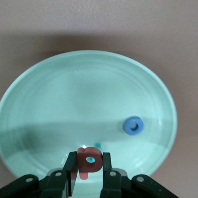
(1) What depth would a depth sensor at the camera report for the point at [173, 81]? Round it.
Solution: 19 cm
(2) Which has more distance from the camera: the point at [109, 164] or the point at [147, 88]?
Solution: The point at [147, 88]
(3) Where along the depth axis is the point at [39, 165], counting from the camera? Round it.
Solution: 20 cm
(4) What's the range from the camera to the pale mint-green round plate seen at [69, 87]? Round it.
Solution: 17 cm
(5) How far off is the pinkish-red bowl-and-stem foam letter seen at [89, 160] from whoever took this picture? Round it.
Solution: 15 cm
